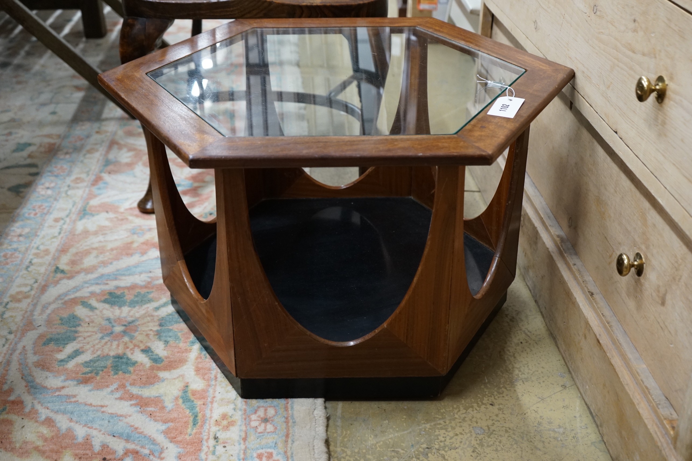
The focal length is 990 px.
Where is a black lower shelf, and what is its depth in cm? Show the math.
Location: (338, 259)
Opposite edges: (187, 261), (492, 257)
Size in the image = sqrt((492 - 187)^2 + (261 - 257)^2) = 305 px
True size ≈ 47.3 cm
Depth = focal length * true size / size in the image = 990 * 47.3 / 305 = 153.5 cm
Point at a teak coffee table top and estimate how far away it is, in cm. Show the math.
Location: (324, 94)
Opposite edges: (113, 94), (562, 87)
Size in the image = sqrt((562 - 113)^2 + (94 - 87)^2) = 449 px
True size ≈ 59.3 cm
Depth = focal length * true size / size in the image = 990 * 59.3 / 449 = 130.8 cm
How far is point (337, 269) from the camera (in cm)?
150.1
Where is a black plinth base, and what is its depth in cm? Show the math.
Location: (340, 384)
Opposite edges: (226, 376), (453, 376)
Size in the image = 453 - 226 = 227 px
True size ≈ 31.8 cm
Depth = focal length * true size / size in the image = 990 * 31.8 / 227 = 138.7 cm
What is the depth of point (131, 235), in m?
1.768
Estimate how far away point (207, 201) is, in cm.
188.3
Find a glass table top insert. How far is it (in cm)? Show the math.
Location: (336, 82)
Opposite edges: (154, 79), (522, 74)
Size in the image = sqrt((522 - 154)^2 + (79 - 74)^2) = 368 px
True size ≈ 50.1 cm
Depth = focal length * true size / size in the image = 990 * 50.1 / 368 = 134.8 cm
